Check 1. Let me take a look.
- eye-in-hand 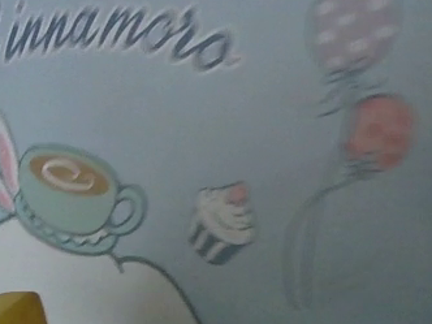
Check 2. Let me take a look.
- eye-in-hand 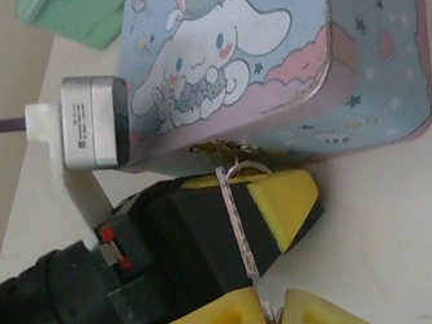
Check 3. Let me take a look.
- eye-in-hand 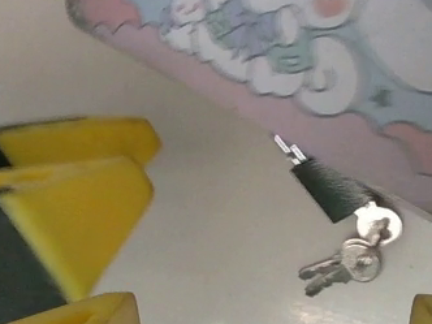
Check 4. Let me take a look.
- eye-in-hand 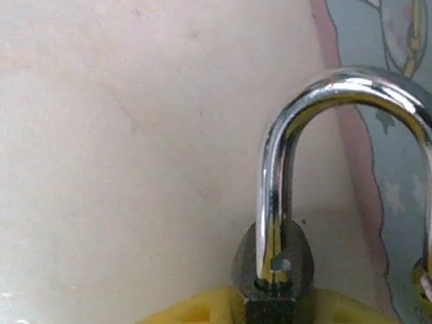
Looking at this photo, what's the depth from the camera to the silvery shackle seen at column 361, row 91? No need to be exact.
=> 7cm
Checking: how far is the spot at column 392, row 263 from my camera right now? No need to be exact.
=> 10cm
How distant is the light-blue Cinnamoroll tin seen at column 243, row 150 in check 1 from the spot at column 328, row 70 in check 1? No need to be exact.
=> 2cm
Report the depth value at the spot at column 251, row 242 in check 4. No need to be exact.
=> 9cm
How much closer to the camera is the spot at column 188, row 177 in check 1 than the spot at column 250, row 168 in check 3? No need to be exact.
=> 14cm
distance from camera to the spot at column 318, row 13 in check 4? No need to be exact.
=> 10cm
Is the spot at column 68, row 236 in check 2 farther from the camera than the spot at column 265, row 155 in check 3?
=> Yes
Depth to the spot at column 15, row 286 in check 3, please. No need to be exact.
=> 13cm
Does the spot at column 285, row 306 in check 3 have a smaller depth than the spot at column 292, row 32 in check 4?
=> No
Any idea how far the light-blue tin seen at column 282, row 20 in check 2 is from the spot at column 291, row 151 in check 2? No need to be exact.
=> 7cm
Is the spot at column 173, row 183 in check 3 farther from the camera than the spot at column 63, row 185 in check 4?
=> Yes
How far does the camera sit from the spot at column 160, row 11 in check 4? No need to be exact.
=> 10cm
